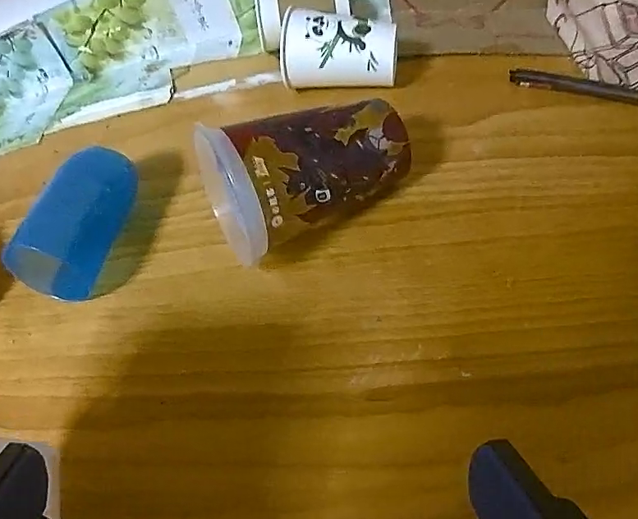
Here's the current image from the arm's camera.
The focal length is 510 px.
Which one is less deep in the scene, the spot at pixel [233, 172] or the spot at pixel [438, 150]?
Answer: spot at pixel [233, 172]
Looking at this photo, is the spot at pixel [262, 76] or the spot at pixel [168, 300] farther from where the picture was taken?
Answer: spot at pixel [262, 76]
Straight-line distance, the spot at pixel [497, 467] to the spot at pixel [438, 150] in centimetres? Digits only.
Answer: 27.6
